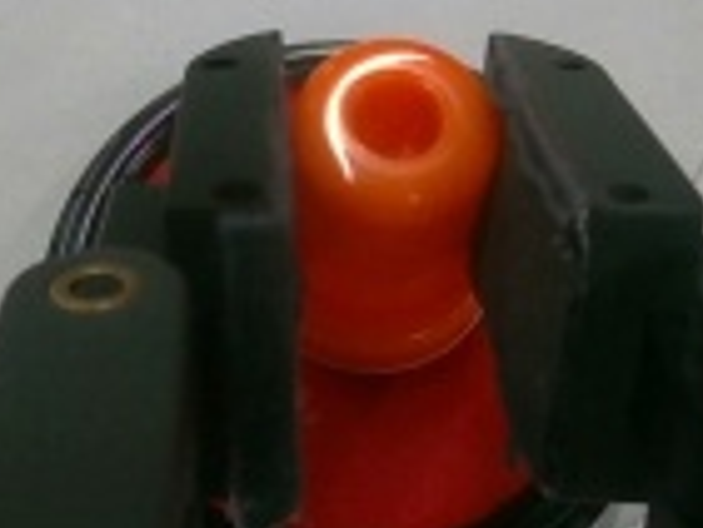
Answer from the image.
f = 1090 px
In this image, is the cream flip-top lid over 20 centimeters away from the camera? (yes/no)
not in frame
Point to an orange knob, then give the depth in centimetres.
column 391, row 201, 10 centimeters
Give me the direct distance from the point at column 650, row 82 to the point at column 376, row 465. I need it in centimetres. A rough figure will do.
around 7 centimeters
